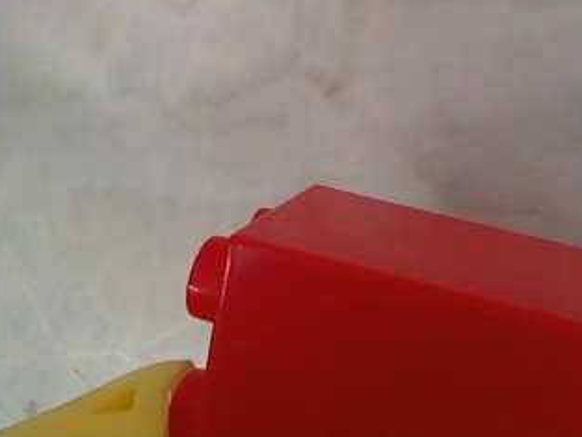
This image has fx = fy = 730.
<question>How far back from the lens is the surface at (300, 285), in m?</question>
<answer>Roughly 0.071 meters from the viewpoint.</answer>
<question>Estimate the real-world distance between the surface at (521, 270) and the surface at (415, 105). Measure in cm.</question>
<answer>The distance is about 5.1 centimeters.</answer>
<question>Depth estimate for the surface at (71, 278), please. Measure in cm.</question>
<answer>Its depth is about 16.1 centimeters.</answer>
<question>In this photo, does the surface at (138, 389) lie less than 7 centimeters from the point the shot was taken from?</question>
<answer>Nope</answer>
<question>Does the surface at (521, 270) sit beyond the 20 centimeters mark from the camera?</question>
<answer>Nope</answer>
